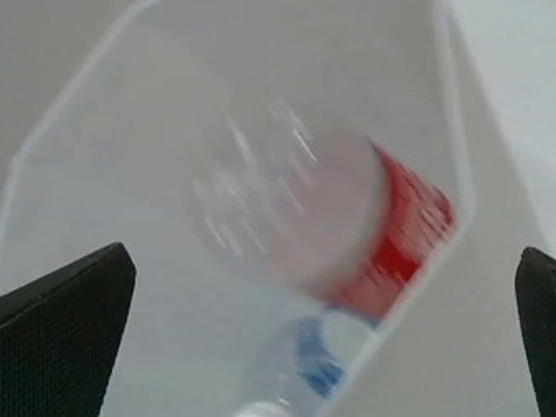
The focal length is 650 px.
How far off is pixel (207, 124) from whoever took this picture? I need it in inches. Around 13.5 inches.
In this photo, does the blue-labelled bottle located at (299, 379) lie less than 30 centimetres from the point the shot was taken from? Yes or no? No.
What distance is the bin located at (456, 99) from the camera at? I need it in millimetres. Around 182 millimetres.
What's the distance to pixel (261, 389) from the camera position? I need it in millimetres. Around 383 millimetres.
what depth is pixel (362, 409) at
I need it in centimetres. Around 17.6 centimetres.
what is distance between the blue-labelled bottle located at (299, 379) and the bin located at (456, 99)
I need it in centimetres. Around 26.9 centimetres.
